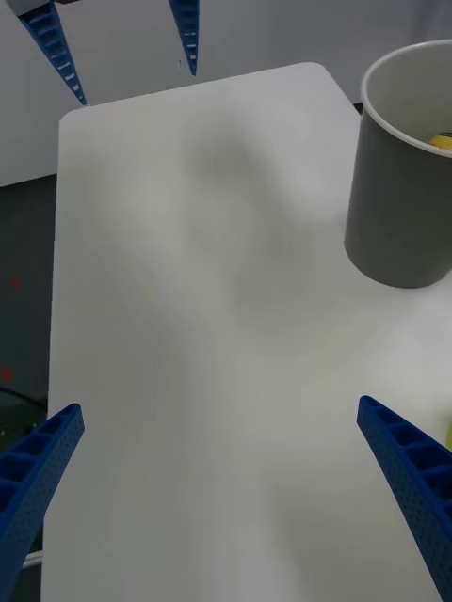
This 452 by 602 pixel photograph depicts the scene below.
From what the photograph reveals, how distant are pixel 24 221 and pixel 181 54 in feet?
3.25

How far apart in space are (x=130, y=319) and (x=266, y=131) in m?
0.46

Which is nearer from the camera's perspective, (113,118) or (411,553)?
(411,553)

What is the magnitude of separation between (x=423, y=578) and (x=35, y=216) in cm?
181.5

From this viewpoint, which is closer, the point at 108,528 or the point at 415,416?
the point at 108,528

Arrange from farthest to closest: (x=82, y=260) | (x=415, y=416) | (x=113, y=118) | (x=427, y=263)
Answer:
1. (x=113, y=118)
2. (x=82, y=260)
3. (x=427, y=263)
4. (x=415, y=416)

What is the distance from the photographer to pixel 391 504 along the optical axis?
0.37m

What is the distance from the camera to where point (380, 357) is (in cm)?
45.8

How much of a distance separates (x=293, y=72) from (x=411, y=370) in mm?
711

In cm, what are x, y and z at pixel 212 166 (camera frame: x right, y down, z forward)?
(-1.8, -25.3, 67.7)

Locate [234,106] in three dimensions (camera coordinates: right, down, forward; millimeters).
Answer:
(26, -414, 772)

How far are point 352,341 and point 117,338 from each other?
30.9cm

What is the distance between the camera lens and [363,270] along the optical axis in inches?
20.46

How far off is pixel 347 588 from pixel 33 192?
1931 millimetres

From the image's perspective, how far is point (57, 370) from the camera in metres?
0.48

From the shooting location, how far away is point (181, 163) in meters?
0.69

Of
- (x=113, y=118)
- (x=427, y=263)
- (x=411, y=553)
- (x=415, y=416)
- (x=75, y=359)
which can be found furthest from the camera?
(x=113, y=118)

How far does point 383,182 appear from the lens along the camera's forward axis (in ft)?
1.26

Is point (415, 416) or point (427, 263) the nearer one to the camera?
point (415, 416)

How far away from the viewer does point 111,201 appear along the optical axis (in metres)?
0.65

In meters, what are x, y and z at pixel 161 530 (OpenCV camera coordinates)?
(-0.062, 0.233, 0.376)

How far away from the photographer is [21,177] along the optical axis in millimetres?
1754

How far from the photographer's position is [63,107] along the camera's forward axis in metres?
1.54
